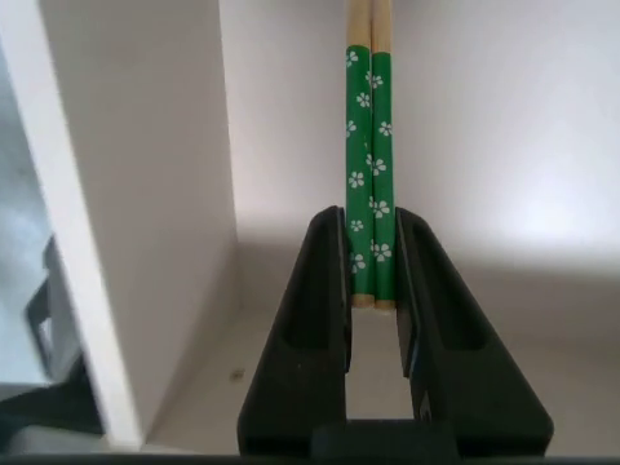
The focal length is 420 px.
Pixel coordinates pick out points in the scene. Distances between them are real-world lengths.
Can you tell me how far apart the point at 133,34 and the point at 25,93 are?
0.059 m

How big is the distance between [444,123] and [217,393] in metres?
0.222

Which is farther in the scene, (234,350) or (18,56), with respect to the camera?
(234,350)

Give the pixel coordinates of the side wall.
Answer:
[119,194]

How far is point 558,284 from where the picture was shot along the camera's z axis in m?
0.297

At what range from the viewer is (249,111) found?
0.944ft

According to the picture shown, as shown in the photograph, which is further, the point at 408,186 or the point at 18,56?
the point at 408,186

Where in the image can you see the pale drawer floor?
(545,154)

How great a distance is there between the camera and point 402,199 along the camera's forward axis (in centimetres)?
29.8

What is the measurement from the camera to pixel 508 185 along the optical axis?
281 mm

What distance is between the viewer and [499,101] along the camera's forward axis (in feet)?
0.857

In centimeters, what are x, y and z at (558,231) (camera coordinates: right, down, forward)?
(17.5, 0.0, 28.4)

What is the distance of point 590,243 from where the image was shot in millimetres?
281

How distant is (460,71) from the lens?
258 mm

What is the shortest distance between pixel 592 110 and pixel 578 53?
0.037 m

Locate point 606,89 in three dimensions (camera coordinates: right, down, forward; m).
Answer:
(0.182, -0.088, 0.245)

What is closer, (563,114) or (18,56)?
(18,56)

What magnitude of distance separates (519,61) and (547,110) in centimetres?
3.6

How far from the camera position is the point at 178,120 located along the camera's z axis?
0.791 ft
